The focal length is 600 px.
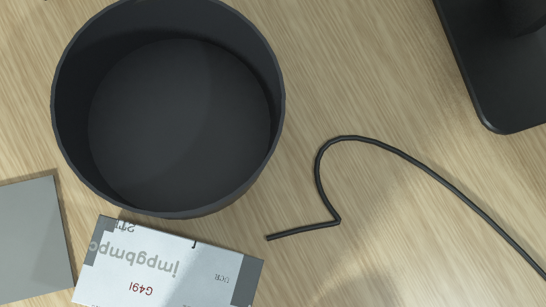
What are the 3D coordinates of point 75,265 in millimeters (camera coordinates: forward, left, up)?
(508, 166, -94)

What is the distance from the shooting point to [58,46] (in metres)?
0.537

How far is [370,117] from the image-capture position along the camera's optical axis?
0.546m

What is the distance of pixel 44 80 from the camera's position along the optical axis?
53.1 cm

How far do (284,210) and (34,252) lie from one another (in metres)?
0.213

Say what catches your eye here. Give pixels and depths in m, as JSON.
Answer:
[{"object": "pot", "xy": [168, 103], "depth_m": 0.531}, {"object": "box", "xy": [164, 276], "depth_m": 0.444}]

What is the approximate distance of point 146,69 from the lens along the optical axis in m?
0.535

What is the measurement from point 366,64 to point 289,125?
0.302 feet

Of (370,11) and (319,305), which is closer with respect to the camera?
(319,305)

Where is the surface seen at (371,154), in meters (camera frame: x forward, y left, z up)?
(0.540, -0.088, -0.001)

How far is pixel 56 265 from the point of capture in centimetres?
50.3

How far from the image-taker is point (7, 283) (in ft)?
1.634

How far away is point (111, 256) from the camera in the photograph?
1.455 ft

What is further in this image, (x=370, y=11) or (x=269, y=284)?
(x=370, y=11)

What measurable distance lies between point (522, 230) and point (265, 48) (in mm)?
283

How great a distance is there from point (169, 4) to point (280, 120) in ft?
0.424

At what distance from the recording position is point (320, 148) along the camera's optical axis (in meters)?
0.534
